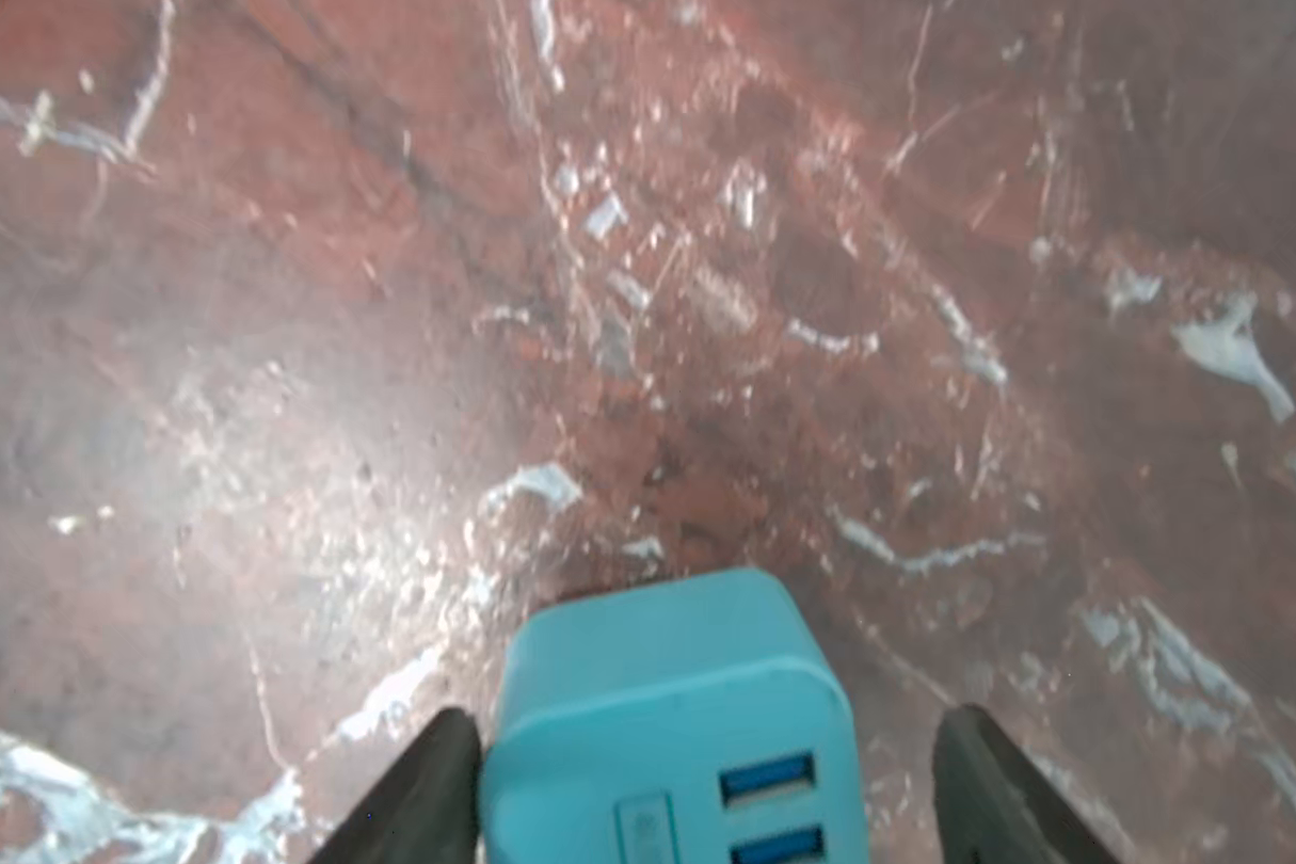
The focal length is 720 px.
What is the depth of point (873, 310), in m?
0.124
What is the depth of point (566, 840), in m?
0.084
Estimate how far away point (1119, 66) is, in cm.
12.5
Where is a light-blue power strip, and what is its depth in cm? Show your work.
Pixel: (643, 834)
Edges: (481, 818), (859, 770)
Size in the image = √((859 - 481)² + (818 - 770)²) = 381 px
Physical size ≈ 4.6 cm
Distance from the camera = focal length · physical size / size in the image = 720 · 4.6 / 381 = 8.7 cm
